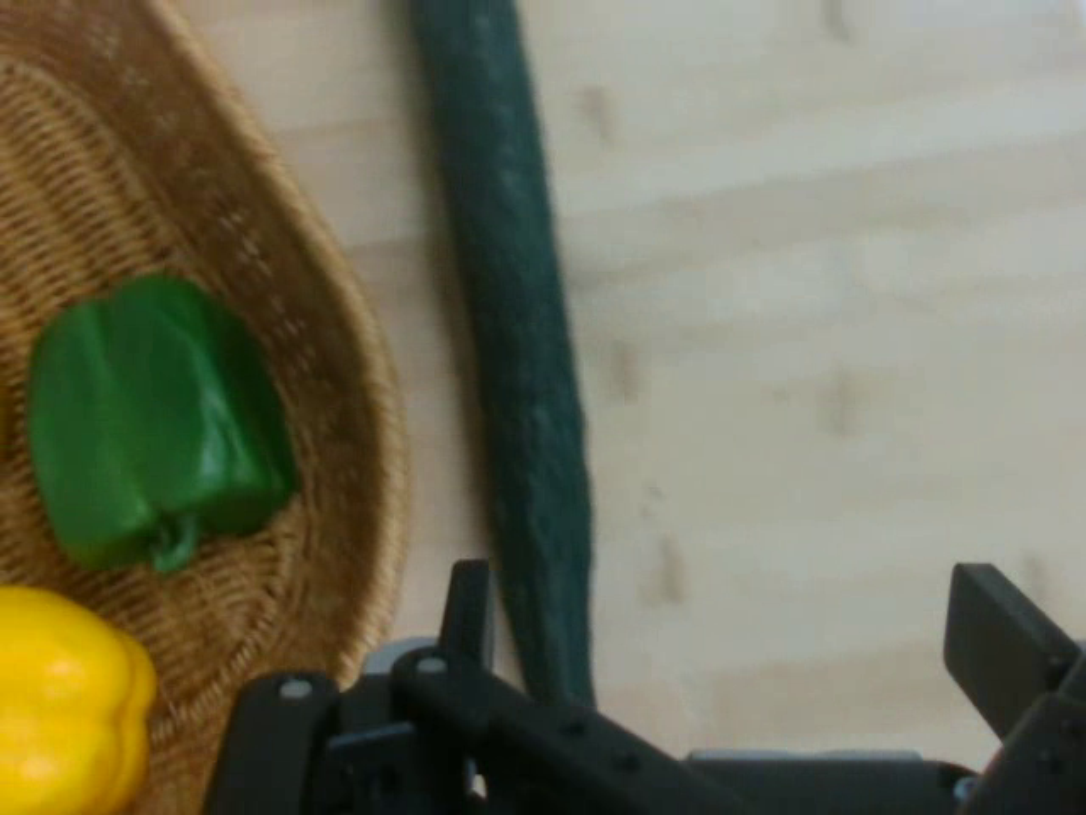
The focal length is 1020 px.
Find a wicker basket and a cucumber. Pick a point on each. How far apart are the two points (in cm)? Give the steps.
Wicker basket: pixel (138, 168), depth ≈ 37.1 cm
Cucumber: pixel (469, 38), depth ≈ 36.2 cm
Offset in the image plane ≈ 12.7 cm
Depth offset = 37.1 - 36.2 = 0.9 cm
Distance = √(offset in the image plane² + depth offset²) = √(12.7² + 0.9²) = 12.7 cm
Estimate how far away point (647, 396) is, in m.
0.338
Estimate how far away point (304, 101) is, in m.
0.404
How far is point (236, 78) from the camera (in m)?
0.406
